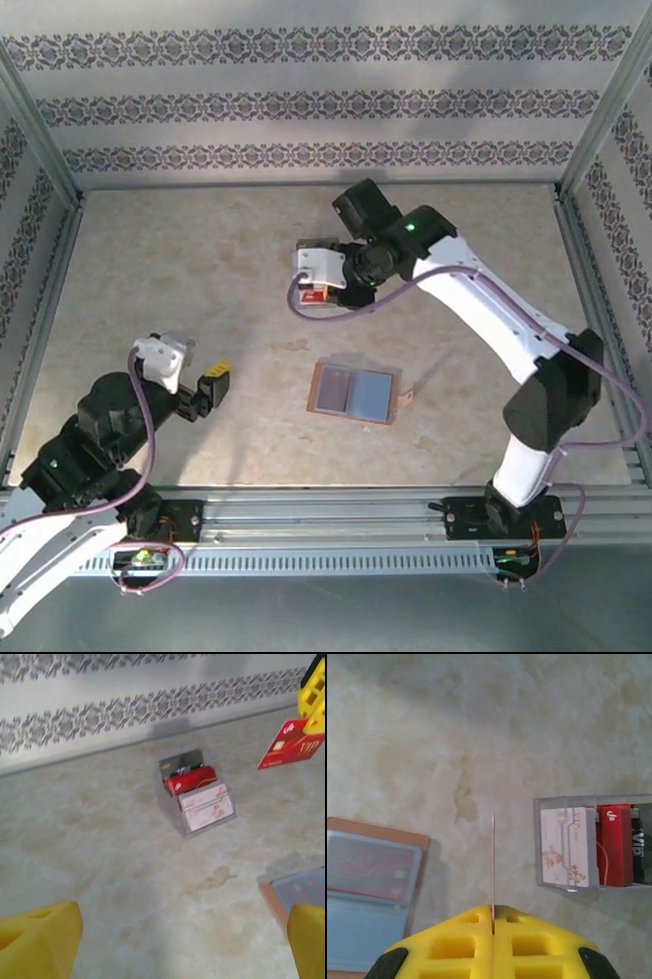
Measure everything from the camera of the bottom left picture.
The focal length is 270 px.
### In the wrist camera image, what side-to-side and up-down translation aligns the tool tip with the thin red card near column 293, row 745 (mm)? Use a full sentence.
Before approaching the thin red card near column 293, row 745, the arm must first move 102 millimetres right and 24 millimetres up.

### Tell me the along-axis distance from the gripper's tips to the thin red card near column 293, row 745. Answer in mm. Use a full sentence.
Looking down the gripper's axis, the fingertips are behind the thin red card near column 293, row 745 by 185 millimetres.

